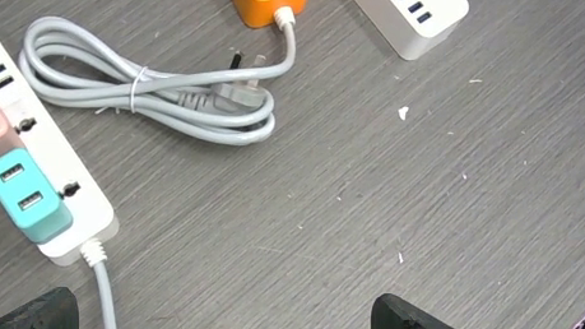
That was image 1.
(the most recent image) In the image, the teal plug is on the left.
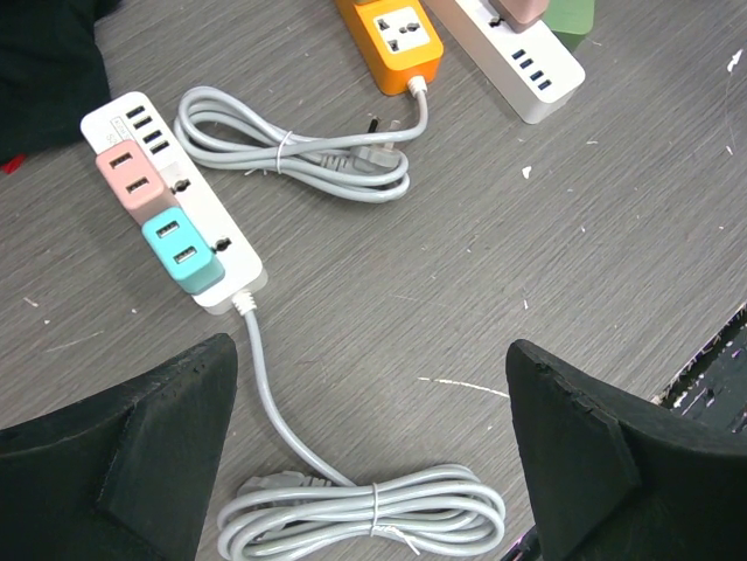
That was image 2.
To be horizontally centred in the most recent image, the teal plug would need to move right.
